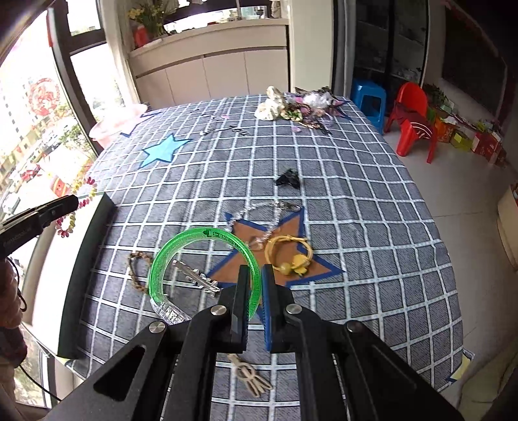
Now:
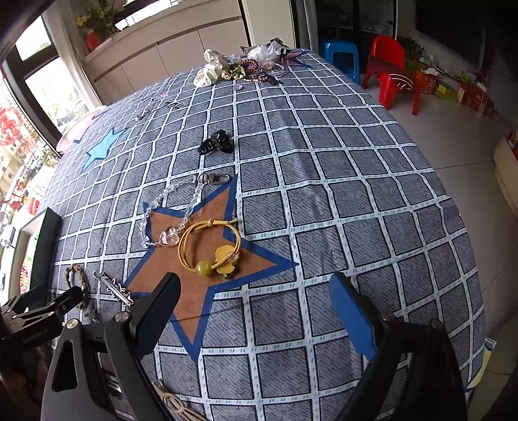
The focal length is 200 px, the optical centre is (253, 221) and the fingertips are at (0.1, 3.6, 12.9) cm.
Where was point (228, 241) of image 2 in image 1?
[300, 252]
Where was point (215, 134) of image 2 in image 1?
[288, 172]
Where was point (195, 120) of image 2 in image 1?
[263, 152]
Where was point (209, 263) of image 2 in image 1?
[290, 265]
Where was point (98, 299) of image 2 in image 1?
[173, 285]
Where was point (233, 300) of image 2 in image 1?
[304, 290]
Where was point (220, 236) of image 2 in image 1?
[295, 248]
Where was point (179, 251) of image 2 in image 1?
[266, 255]
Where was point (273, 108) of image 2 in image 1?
[327, 157]
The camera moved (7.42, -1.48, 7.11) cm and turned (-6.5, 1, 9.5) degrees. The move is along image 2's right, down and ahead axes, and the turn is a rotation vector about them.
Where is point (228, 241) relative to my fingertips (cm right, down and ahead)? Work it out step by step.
In image 1: (300, 252)
Lens distortion: small
With the camera's turn undone = (300, 252) rotated by (6.5, -1, -9.5) degrees = (298, 221)
Parallax in x = 298 - 228 = 70 px
Pixels from centre = 298 - 253 = 45 px
Depth = (focal length * move right - pixels from centre * move ahead) / parallax = (200 * 7.42 - 45 * 7.11) / 70 = (1484 - 319.95) / 70 = 1164.05 / 70 = 16.6 cm
Right of the camera = (x - centre x) * depth / focal length = (228 - 253) * 16.6 / 200 = -2.1 cm
Down from the camera = (y - centre y) * depth / focal length = (241 - 221) * 16.6 / 200 = 1.7 cm
From the fingertips = (right, down, depth) - fingertips = (-2.1, 1.7, 16.6) - (0.1, 3.6, 12.9) = (-2.2, -1.9, 3.7) cm
Between the fingers? no
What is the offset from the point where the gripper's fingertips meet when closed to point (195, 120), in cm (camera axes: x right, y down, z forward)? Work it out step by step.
In image 1: (263, 152)
Lens distortion: too large to triangulate
Depth by eye ≈ 25.6 cm
Right of the camera ≈ -8.4 cm
Down from the camera ≈ -14.7 cm
From the fingertips = (right, down, depth) - fingertips = (-8.4, -14.7, 25.6) - (0.1, 3.6, 12.9) = (-8.5, -18.3, 12.7) cm
Between the fingers? no
